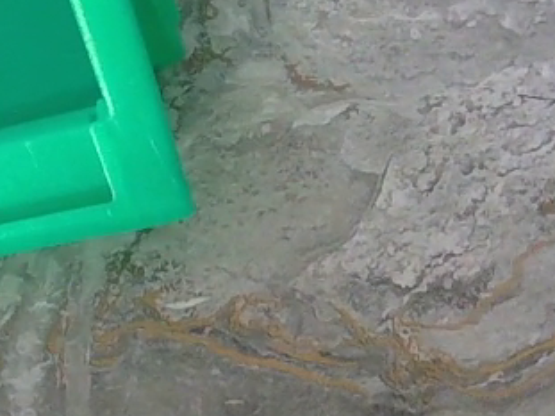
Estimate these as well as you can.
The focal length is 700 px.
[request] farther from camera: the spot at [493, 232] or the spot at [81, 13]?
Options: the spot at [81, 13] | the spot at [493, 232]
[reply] the spot at [493, 232]
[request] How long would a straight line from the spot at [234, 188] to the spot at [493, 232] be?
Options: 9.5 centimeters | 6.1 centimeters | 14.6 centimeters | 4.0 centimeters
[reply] 6.1 centimeters
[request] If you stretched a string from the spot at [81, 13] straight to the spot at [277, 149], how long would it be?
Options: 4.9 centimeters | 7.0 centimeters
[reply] 7.0 centimeters
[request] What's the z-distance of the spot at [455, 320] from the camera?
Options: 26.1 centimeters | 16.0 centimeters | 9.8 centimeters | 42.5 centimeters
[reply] 16.0 centimeters
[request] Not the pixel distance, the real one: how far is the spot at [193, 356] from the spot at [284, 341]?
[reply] 2.2 centimeters
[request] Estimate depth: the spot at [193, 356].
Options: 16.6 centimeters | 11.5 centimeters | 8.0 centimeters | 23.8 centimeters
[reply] 16.6 centimeters
